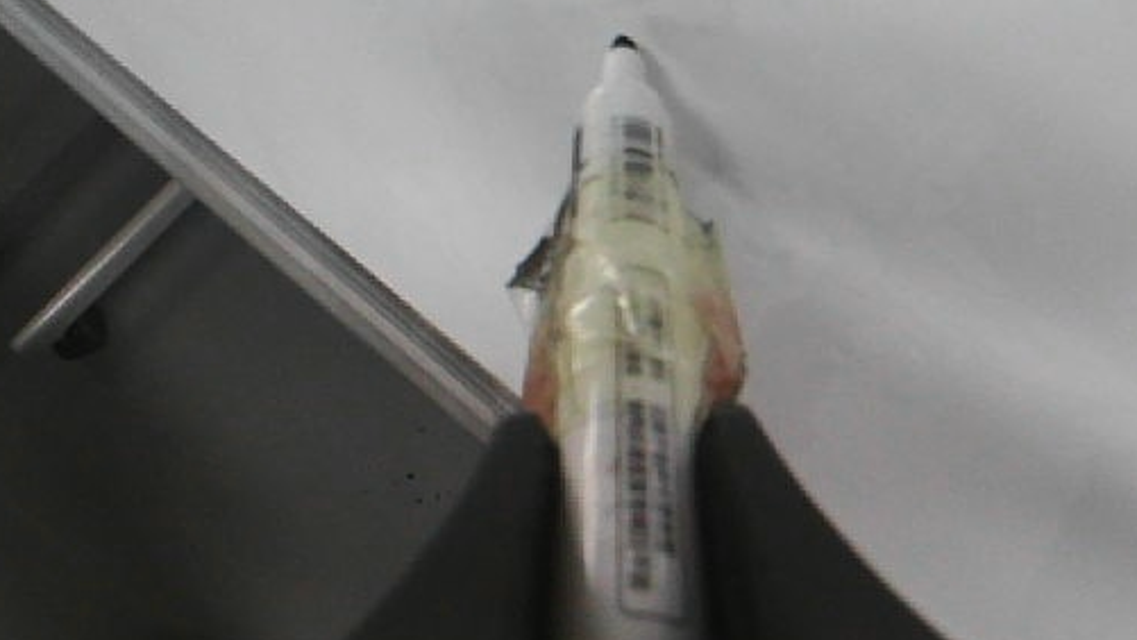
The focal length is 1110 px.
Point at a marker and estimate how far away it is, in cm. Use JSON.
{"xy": [634, 337], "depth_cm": 11.1}
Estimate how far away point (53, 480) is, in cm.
116.4
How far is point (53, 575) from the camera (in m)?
1.130
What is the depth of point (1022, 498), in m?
0.180
